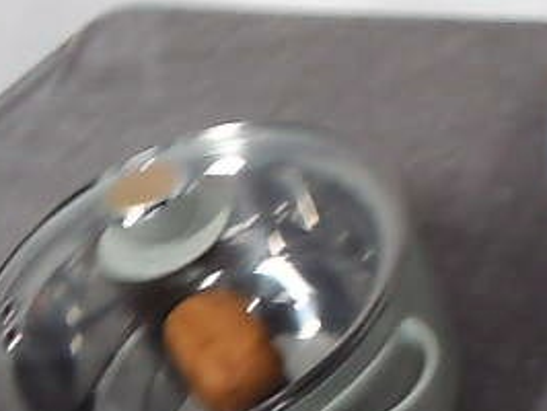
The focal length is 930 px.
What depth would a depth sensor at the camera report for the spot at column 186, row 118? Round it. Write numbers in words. ninety centimetres
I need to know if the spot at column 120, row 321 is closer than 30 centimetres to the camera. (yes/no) no
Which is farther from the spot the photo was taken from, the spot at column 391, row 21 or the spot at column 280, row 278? the spot at column 391, row 21
